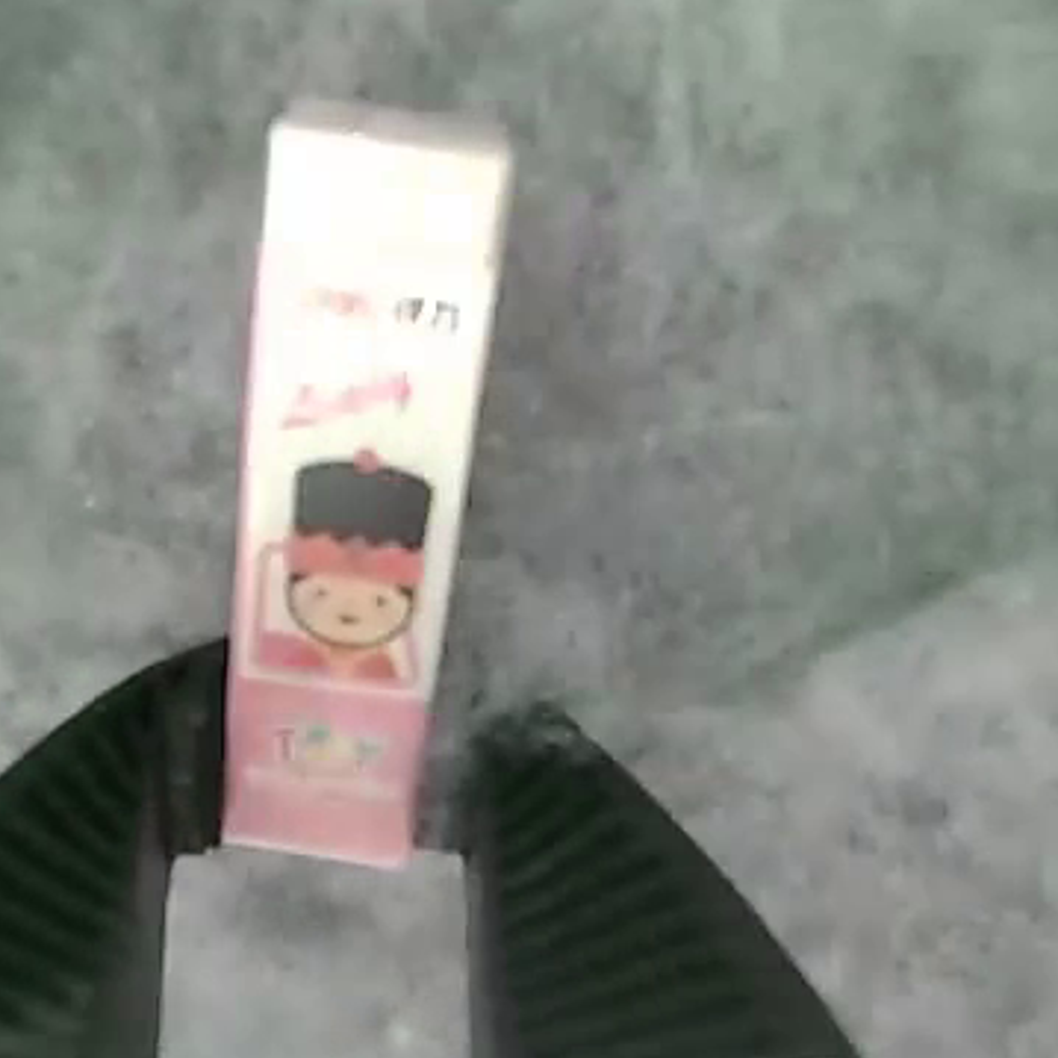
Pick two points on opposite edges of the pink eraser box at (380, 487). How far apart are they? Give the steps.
Actual size ≈ 1.8 cm
Edge pixels: (244, 471), (463, 497)
Size in pixels = √((463 − 244)² + (497 − 471)²) = 221 px
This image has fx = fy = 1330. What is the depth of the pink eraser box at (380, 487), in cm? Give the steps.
Distance from the camera = focal length × actual size / size in pixels = 1330 × 1.8 / 221 = 10.8 cm
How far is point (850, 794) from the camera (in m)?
0.140
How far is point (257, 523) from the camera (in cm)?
11.0
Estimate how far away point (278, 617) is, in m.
0.114
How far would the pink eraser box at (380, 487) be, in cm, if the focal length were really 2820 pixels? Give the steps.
Distance from the camera = focal length × actual size / size in pixels = 2820 × 1.8 / 221 = 23.0 cm
